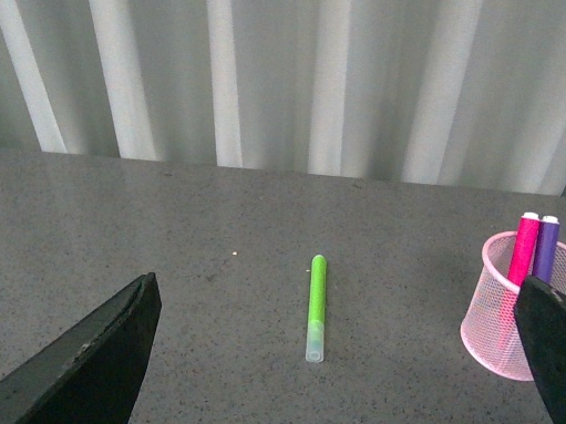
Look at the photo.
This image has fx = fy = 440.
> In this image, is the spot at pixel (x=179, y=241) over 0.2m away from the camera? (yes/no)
yes
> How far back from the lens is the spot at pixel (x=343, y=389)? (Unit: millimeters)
Looks like 367mm.
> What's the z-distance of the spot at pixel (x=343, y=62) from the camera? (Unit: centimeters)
56.3cm from the camera.
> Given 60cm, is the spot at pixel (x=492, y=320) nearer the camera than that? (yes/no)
yes
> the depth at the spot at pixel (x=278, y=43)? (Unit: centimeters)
61.1cm from the camera.
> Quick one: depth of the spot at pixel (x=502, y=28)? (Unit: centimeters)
About 55.0cm.
